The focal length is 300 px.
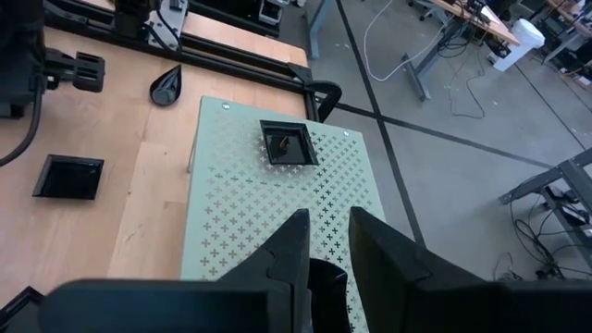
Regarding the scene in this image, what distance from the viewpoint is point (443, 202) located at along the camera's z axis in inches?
81.39

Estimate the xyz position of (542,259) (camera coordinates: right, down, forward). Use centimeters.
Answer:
(178.1, 65.5, 214.9)

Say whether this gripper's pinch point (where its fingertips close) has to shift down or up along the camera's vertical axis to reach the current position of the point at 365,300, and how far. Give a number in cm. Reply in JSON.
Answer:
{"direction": "down", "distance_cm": 1.9}

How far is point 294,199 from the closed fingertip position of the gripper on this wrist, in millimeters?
222

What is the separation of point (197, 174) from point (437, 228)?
1.92 metres

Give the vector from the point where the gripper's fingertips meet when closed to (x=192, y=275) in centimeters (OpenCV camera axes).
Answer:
(-9.6, 6.9, 13.7)

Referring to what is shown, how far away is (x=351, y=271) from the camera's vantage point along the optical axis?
309 millimetres

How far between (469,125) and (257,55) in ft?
9.27

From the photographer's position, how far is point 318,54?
8.247 ft

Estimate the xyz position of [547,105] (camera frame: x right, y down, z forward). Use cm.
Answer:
(350.9, -88.6, 415.7)

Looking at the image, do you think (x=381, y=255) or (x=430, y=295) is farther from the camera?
(x=381, y=255)

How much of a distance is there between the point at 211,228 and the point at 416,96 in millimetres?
2861

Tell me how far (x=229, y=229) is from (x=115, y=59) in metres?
0.44

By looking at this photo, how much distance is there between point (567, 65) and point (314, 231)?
23.909 ft

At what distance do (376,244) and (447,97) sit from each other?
11.119 ft

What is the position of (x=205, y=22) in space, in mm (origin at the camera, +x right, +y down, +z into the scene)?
(-209, -337, 685)

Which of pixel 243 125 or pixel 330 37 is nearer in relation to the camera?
pixel 243 125

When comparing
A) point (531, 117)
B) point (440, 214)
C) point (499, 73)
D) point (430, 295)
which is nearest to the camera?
point (430, 295)

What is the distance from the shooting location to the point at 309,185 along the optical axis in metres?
0.35

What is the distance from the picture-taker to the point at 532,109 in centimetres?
384.7

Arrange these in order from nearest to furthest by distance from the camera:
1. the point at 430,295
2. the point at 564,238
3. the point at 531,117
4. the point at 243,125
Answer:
the point at 430,295 → the point at 243,125 → the point at 564,238 → the point at 531,117

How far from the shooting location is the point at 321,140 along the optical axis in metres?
0.40

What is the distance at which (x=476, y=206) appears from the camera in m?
2.20

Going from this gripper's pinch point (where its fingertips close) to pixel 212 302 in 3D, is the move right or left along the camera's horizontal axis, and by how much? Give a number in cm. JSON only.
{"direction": "left", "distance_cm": 2.0}

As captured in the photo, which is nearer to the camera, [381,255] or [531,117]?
[381,255]

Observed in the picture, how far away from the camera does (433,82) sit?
3083mm

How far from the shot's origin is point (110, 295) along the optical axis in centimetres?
3.5
